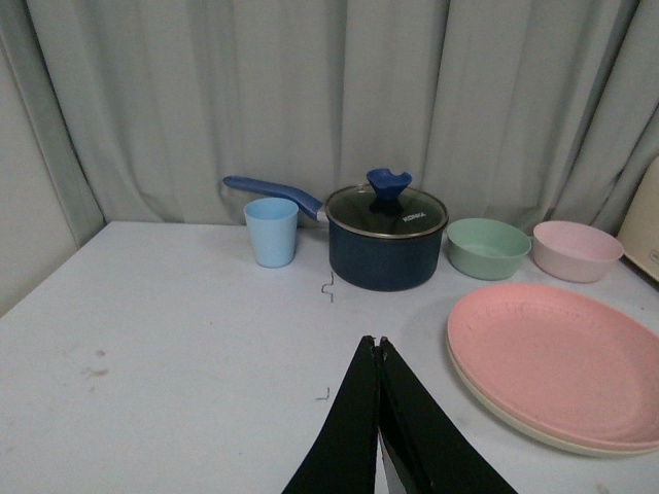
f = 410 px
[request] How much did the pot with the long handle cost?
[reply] The photo can't show what the pot cost.
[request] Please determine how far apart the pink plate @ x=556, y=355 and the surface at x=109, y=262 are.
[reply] ~60.9 centimetres
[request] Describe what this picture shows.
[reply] A robot's dark gripper points toward a white table holding kitchenware, with a grey curtain behind it.
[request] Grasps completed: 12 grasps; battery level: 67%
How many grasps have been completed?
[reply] 12 grasps
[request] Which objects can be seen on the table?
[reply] A cup, a lidded pot, two bowls, stacked plates and part of a beige object.
